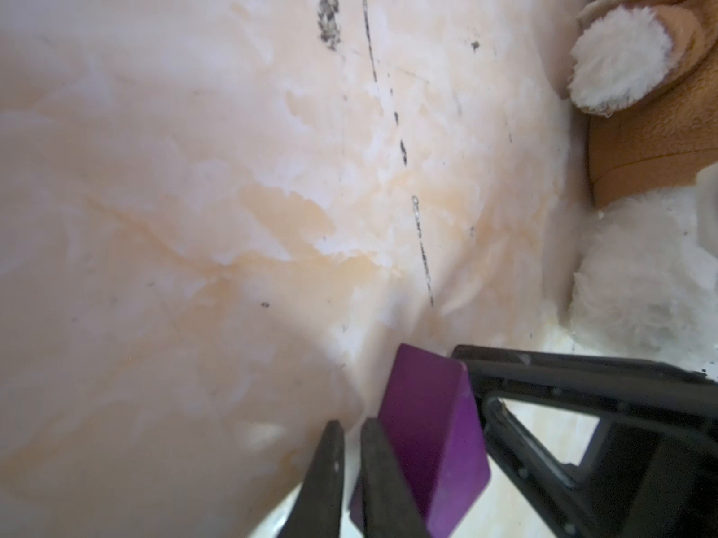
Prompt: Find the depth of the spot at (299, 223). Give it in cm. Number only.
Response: 8.9

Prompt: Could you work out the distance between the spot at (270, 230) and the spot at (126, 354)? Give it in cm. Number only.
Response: 4.3

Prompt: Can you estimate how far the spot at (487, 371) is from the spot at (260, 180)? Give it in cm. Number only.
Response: 9.8

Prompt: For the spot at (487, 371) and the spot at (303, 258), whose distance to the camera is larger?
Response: spot at (487, 371)

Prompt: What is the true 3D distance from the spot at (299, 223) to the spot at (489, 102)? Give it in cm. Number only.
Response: 11.5

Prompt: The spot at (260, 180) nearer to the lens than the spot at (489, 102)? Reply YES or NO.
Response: YES

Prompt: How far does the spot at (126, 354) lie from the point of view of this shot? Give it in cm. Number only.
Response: 6.5

